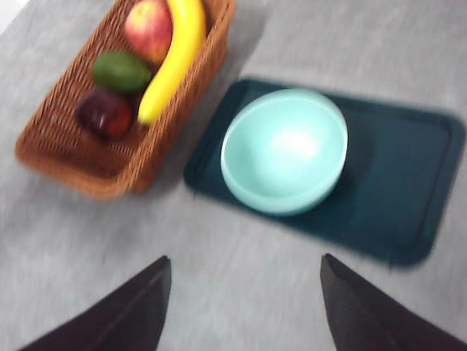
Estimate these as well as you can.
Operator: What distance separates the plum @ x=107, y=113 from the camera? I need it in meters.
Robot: 0.457 meters
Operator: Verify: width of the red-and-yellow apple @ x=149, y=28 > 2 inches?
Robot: yes
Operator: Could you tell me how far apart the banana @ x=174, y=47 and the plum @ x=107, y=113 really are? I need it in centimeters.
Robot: 11.6 centimeters
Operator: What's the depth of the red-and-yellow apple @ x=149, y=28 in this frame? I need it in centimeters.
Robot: 47.9 centimeters
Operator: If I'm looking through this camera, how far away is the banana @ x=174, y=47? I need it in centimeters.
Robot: 47.1 centimeters
